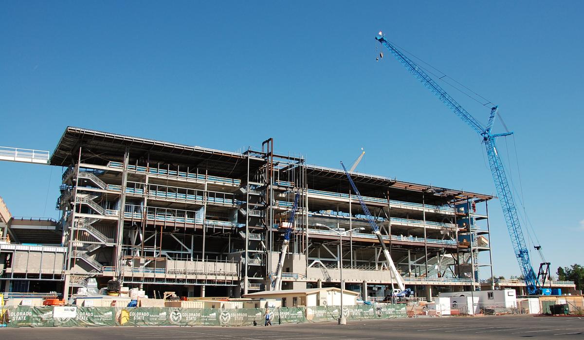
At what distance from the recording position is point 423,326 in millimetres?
47281

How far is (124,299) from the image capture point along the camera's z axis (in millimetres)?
61938

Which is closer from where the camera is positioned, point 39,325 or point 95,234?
point 39,325

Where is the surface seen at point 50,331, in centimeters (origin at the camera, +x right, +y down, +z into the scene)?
(-1725, 1152, 3719)

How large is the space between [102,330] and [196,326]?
10.1m

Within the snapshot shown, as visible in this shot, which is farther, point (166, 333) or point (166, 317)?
point (166, 317)

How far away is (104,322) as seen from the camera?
44438mm

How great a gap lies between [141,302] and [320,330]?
29182 millimetres

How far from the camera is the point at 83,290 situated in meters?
71.1

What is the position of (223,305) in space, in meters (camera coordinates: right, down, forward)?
(-8.03, 15.92, 61.16)

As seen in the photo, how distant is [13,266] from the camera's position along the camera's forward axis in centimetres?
7175

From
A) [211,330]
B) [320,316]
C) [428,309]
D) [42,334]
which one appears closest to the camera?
[42,334]

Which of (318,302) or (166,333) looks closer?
(166,333)

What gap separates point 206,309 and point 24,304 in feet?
77.3

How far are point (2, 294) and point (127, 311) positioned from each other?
27.5 meters

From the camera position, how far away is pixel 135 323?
45906mm

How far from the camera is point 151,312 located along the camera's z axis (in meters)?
46.0

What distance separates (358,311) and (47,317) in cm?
3298

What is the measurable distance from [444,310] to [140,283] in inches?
1810

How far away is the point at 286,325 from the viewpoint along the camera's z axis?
167ft

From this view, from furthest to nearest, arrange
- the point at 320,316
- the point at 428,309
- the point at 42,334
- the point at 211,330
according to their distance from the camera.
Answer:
the point at 428,309
the point at 320,316
the point at 211,330
the point at 42,334

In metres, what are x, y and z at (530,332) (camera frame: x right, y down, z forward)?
(16.24, 11.10, 35.50)

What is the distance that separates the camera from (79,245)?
7744 centimetres
